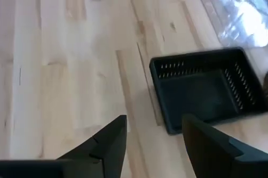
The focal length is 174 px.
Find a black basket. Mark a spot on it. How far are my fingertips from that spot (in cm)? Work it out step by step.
Where the fingertips would meet: at (159, 124), depth: about 10.9 cm
Black basket: at (207, 91), depth: about 29.8 cm
Forward = object depth - fingertip depth = 29.8 - 10.9 = 18.9 cm
Right of the fingertips: about 10.0 cm
Down from the fingertips: about -2.5 cm
Total distance = sqrt(forward^2 + right^2 + down^2) = sqrt(18.9^2 + 10.0^2 + (-2.5)^2) = 21.5 cm
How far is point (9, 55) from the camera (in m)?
0.305
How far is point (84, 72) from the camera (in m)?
0.307
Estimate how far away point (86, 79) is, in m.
0.303
